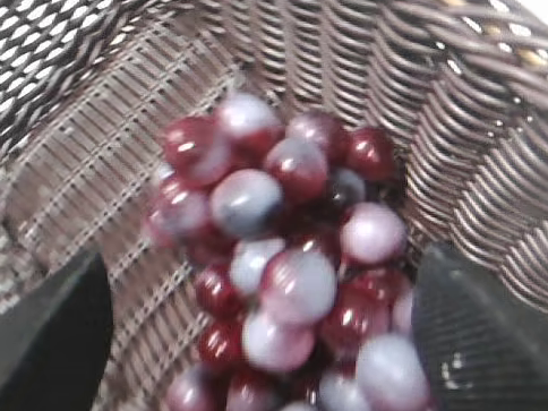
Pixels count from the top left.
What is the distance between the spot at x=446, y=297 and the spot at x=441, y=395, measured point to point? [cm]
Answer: 2.1 centimetres
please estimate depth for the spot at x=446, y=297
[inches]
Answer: 4.1 inches
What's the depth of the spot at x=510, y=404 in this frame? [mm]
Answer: 81 millimetres
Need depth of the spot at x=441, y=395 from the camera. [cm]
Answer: 11.0 centimetres
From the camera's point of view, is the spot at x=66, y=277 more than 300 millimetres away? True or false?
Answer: false
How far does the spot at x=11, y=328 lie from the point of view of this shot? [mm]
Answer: 88 millimetres
